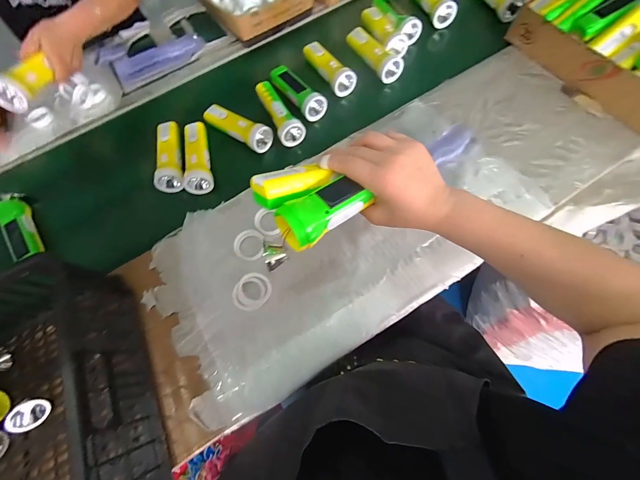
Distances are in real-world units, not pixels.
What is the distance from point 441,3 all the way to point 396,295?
2.015 ft

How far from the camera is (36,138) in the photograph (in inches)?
24.84

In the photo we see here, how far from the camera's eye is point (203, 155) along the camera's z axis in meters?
0.540

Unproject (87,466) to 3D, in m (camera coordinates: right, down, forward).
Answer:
(-0.229, 0.222, 0.269)

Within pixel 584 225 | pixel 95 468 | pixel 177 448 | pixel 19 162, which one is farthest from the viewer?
pixel 19 162

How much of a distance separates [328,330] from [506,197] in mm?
375

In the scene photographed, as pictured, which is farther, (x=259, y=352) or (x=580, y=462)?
(x=259, y=352)

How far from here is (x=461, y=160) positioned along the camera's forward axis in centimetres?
50.2

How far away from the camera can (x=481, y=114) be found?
523mm

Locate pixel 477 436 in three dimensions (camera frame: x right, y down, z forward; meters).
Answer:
(0.092, 0.115, 0.160)

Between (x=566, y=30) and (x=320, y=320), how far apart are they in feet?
2.073

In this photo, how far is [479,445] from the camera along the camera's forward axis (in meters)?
0.156

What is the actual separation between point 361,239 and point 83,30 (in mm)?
649

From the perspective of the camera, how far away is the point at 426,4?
60.3cm

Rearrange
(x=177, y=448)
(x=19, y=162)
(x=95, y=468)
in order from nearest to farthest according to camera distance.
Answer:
1. (x=95, y=468)
2. (x=177, y=448)
3. (x=19, y=162)

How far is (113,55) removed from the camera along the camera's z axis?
2.227 feet

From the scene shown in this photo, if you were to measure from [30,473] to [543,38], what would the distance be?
1042mm

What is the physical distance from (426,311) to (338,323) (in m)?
0.185

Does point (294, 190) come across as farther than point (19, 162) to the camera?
No

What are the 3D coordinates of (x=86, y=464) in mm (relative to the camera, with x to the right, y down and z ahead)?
(-230, 221, 269)

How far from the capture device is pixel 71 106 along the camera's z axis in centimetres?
63.0

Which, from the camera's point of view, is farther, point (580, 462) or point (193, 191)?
point (193, 191)

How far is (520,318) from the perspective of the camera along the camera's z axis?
2.401 feet
